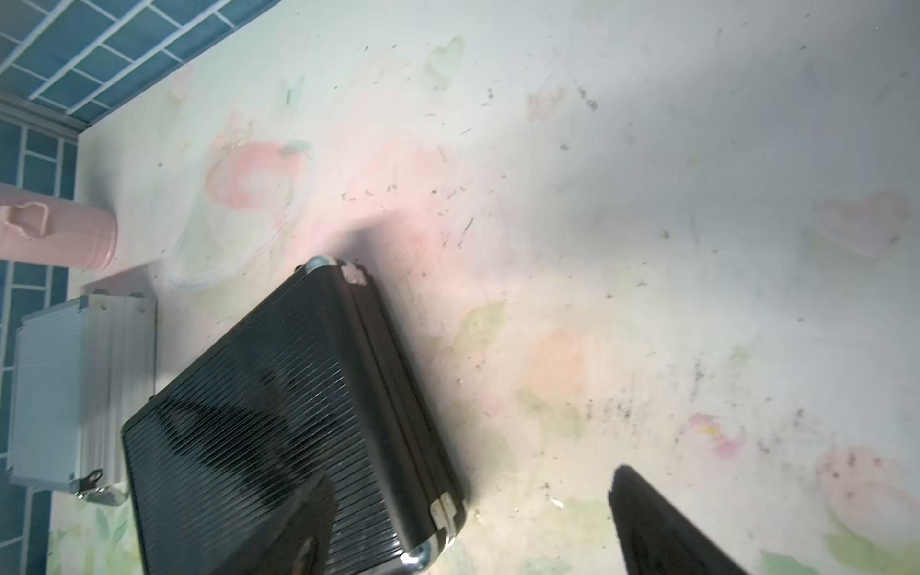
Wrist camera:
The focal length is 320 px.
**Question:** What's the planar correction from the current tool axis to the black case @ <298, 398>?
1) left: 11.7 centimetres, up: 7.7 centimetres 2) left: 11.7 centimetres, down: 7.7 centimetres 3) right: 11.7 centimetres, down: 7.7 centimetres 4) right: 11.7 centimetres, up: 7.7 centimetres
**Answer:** 2)

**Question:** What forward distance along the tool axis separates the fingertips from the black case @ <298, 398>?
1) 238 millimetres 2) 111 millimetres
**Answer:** 2)

